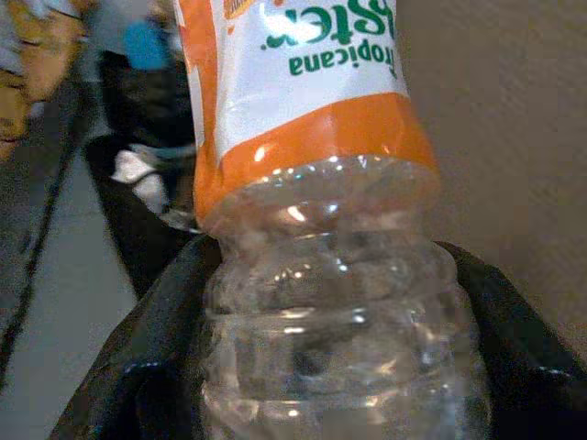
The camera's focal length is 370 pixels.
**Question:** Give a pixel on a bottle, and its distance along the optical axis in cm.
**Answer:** (321, 230), 6.9 cm

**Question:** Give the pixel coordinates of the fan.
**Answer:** I can't spot any fan.

